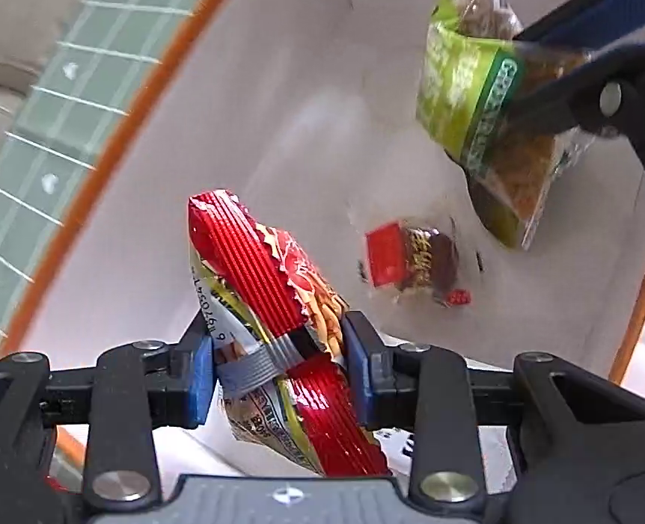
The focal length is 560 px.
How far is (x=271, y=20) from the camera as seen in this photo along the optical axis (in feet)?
0.900

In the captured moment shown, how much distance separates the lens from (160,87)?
0.747 feet

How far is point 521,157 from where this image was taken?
0.151 meters

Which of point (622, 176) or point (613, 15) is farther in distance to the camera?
point (622, 176)

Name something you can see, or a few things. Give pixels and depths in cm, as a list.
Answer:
- small red-and-brown packet (416, 264): 24.5 cm
- orange box (165, 81): 23.0 cm
- green gridded tablecloth (75, 66): 41.1 cm
- red snack bag (277, 283): 12.4 cm

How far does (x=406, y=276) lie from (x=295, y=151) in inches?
4.58

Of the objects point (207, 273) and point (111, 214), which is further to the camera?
point (111, 214)

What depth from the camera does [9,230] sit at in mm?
382

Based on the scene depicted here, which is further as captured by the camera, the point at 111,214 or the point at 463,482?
the point at 111,214

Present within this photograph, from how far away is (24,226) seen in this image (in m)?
0.378

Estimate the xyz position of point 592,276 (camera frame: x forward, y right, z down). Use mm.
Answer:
(253, 133, 11)

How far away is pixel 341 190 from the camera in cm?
30.8

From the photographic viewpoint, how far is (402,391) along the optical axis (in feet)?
0.334

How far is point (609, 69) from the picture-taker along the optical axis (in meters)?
0.100

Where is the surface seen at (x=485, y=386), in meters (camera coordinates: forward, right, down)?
(0.095, 0.029, 0.023)

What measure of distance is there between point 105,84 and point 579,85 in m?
0.374

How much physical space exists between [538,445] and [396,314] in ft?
0.626

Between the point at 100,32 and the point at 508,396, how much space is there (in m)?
0.445
